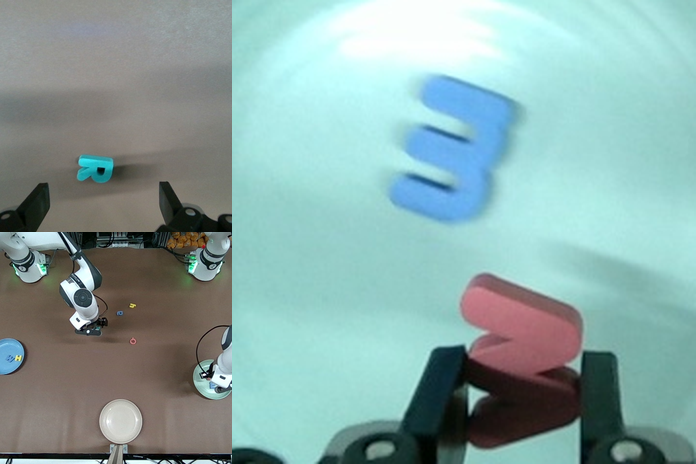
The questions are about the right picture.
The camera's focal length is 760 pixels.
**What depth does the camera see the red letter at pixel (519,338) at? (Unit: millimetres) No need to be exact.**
about 149mm

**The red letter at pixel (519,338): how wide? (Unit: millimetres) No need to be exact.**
about 21mm

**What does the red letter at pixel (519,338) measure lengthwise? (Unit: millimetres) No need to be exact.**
about 31mm

